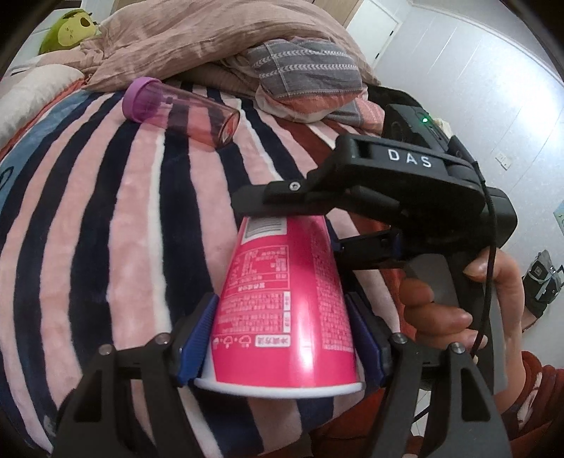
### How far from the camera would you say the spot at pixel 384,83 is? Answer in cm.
220.7

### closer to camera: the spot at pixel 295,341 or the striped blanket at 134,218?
spot at pixel 295,341

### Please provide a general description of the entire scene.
A black gripper, with a person's hand visible at the right, is positioned around a bright pink object with white markings above a bed. The bed has a striped cover, and a purple translucent cup lies on its side farther back. Pillows and rumpled bedding are visible at the far end, beside a pale wall.

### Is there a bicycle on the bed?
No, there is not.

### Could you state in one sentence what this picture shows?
The picture shows a black gripper at a bright pink object over a bed with a striped cover, with a purple cup lying farther back.

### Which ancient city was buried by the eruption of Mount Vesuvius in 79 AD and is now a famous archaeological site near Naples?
The city was Pompeii.

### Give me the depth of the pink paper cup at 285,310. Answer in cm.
8.1

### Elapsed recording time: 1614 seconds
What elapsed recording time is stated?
The stated elapsed recording time is 1614 seconds.

